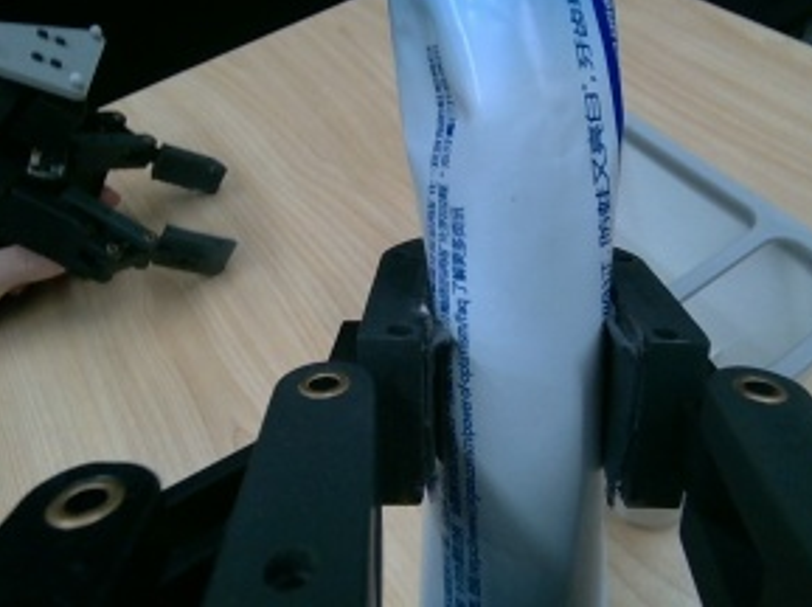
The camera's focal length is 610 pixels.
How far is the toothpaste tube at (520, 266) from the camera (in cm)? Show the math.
Real size: about 2.4 cm
Endpoints: (431, 272), (610, 261)
Apparent size = sqrt((610 - 431)^2 + (272 - 261)^2) = 179 px
Depth = focal length * real size / apparent size = 610 * 2.4 / 179 = 8.2 cm
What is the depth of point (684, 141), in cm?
38.4
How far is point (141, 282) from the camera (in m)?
0.347
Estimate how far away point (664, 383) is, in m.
0.076
